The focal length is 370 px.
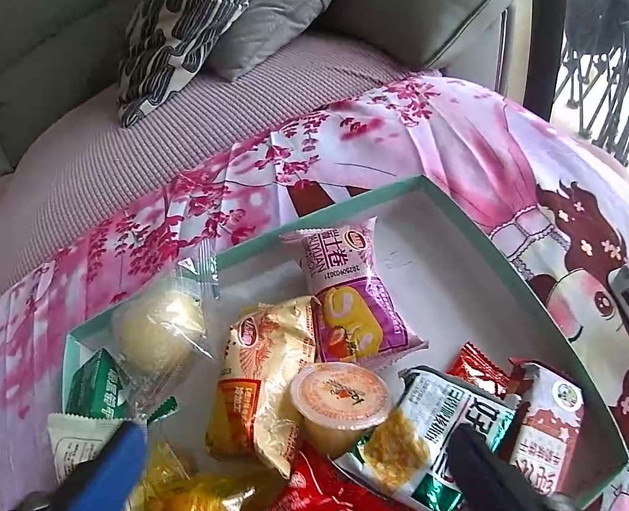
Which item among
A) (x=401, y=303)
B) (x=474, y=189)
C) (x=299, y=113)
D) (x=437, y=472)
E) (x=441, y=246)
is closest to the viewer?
(x=437, y=472)

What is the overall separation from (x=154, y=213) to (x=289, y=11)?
0.36 metres

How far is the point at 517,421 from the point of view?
0.461ft

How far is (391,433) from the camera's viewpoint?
142 mm

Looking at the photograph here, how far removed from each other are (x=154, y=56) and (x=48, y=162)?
0.865 ft

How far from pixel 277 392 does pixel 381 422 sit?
0.05 metres

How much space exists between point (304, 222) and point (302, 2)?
41.2cm

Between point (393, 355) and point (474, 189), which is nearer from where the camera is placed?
point (393, 355)

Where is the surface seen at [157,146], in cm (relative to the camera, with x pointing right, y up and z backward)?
(-19.1, 14.2, -41.9)

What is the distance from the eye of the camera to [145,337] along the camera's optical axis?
19.5cm

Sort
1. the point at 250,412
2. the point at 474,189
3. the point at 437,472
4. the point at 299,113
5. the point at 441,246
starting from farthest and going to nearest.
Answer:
the point at 299,113, the point at 474,189, the point at 441,246, the point at 250,412, the point at 437,472

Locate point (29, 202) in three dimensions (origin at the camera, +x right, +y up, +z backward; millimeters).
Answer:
(-415, 99, -428)

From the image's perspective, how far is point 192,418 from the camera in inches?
7.84

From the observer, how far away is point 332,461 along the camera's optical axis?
0.14 meters

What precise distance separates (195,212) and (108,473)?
0.897ft

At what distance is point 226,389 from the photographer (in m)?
0.17

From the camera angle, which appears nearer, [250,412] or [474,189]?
[250,412]

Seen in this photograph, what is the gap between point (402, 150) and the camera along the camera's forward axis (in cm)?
32.4

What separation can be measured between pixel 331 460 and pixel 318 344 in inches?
2.42

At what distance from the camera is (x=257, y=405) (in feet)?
0.51

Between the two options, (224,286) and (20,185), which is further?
(20,185)

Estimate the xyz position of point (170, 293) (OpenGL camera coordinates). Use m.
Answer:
(-0.086, -0.021, -0.209)

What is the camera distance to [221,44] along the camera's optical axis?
459 millimetres
